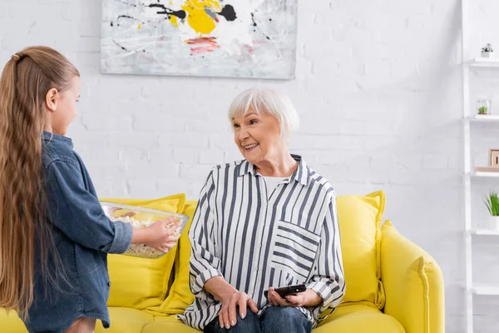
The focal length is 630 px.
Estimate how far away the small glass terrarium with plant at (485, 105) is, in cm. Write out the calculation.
Edges: (484, 97), (484, 114)
True size ≈ 8.3 cm
Size in pixels = 114 - 97 = 17 px
Distance = focal length * true size / size in pixels = 630 * 8.3 / 17 = 307.6 cm
